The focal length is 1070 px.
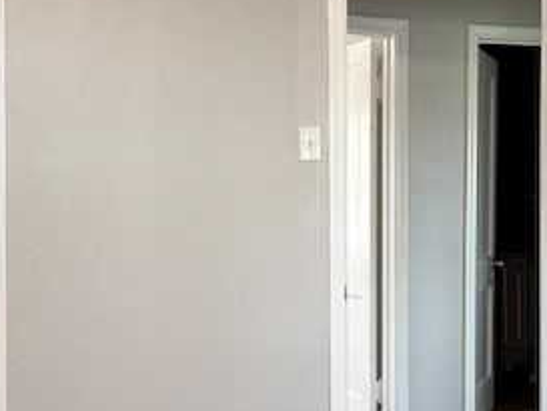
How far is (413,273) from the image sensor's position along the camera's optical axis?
5.24m

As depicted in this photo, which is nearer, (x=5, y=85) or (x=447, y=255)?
(x=5, y=85)

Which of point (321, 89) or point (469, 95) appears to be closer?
point (321, 89)

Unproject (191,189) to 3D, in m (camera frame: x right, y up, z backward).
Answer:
(-0.29, 0.05, -3.76)

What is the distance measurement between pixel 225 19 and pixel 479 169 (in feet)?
7.87

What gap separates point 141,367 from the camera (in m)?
3.68

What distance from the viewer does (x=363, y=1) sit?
5.18m

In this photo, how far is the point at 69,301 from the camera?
3.59 m

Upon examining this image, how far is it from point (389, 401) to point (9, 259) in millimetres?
2396

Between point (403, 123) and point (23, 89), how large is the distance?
2.23 m

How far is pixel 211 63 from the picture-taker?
379 cm

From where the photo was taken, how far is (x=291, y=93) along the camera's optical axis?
3.89m

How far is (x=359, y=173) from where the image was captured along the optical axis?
5620 mm

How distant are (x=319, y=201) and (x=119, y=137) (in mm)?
760

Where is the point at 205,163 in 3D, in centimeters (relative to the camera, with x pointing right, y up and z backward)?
(-24, 15, -378)

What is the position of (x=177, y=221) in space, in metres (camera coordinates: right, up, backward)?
(-0.33, -0.06, -3.74)

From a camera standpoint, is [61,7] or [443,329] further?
[443,329]

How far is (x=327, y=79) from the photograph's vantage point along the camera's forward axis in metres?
3.91

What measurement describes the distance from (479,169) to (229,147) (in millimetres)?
2349

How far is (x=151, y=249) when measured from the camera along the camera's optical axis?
3.70 meters

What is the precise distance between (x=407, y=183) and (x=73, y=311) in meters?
2.17
